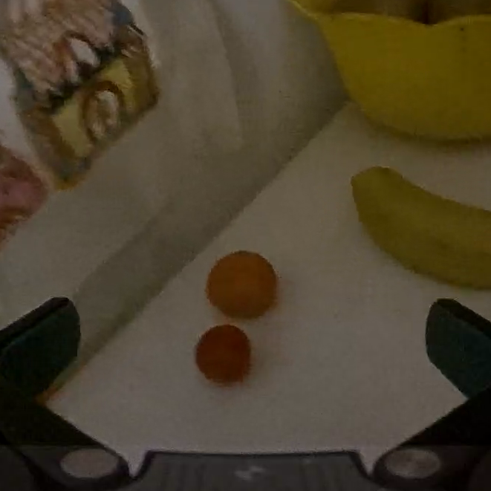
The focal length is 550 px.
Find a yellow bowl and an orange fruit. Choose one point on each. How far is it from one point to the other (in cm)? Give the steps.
Yellow bowl: at (483, 76), depth: about 27.0 cm
Orange fruit: at (240, 284), depth: about 24.9 cm
Difference in the image plane: about 16.4 cm
Depth difference = 27.0 - 24.9 = 2.1 cm
Distance = sqrt(difference in the image plane^2 + depth difference^2) = sqrt(16.4^2 + 2.1^2) = 16.5 cm
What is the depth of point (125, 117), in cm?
26.7
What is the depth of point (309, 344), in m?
0.234
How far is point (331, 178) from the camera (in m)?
0.338
